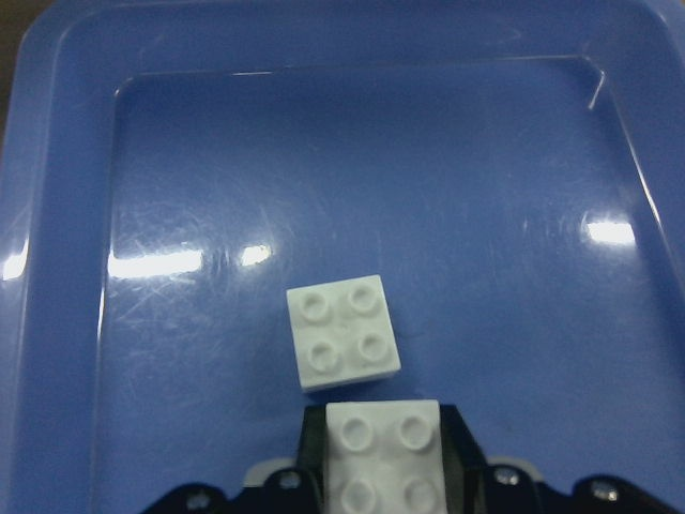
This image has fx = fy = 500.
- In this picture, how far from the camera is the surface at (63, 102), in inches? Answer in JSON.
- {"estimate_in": 7.4}
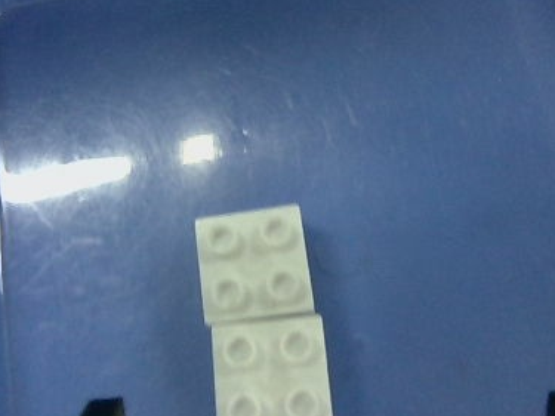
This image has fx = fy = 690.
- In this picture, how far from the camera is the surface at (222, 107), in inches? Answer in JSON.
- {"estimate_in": 9.4}
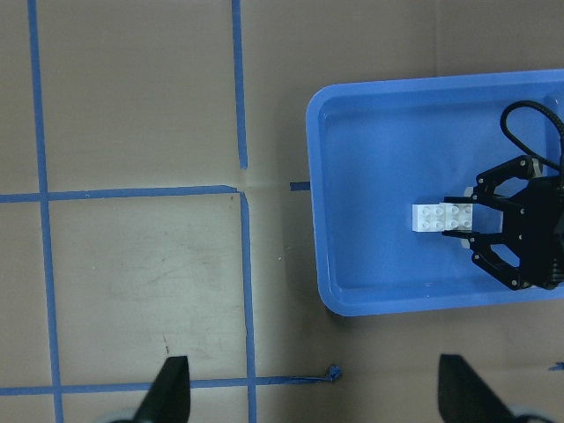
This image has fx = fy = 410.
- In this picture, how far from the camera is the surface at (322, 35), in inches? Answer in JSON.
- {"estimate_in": 19.3}
